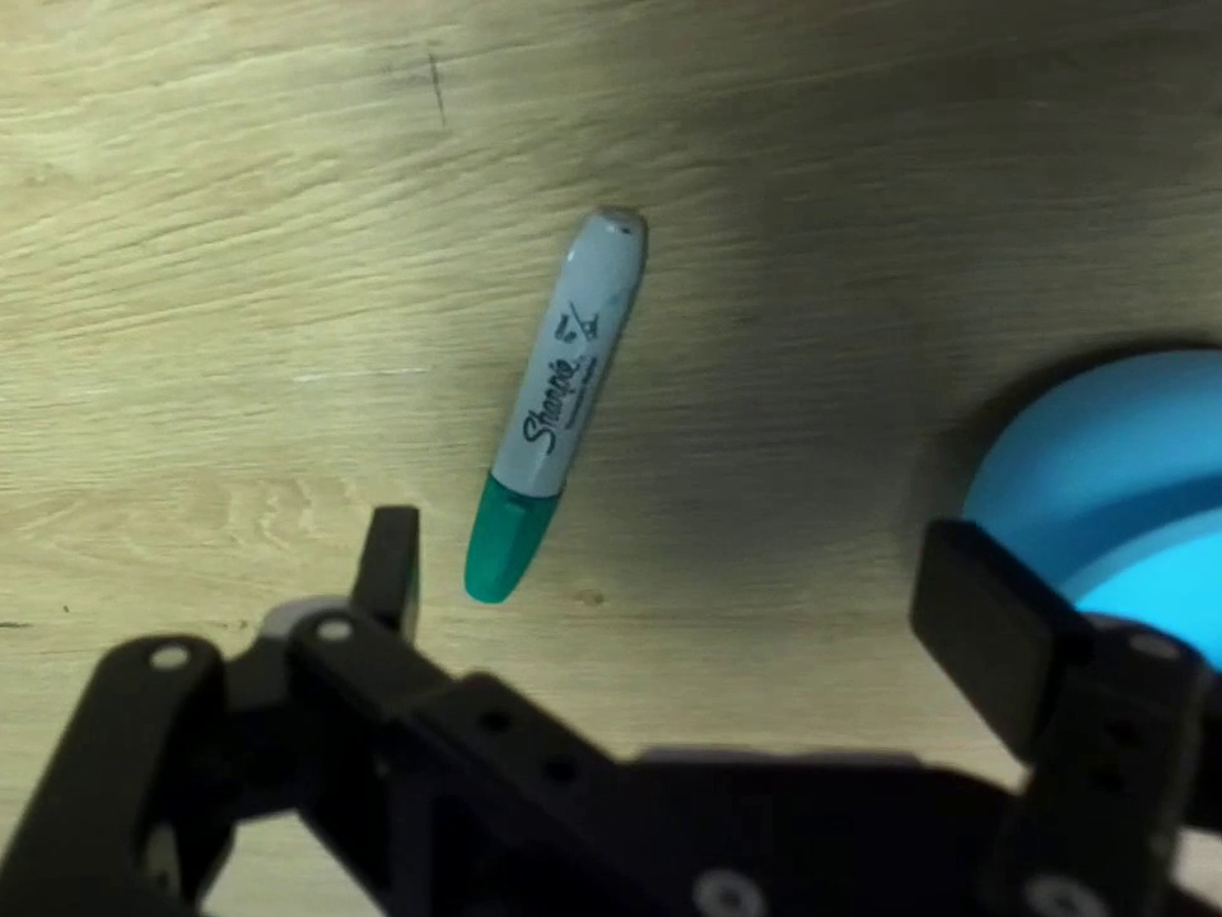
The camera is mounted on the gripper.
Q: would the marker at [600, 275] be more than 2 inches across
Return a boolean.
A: false
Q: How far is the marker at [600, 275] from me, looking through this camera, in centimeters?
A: Estimated at 23.5 centimeters.
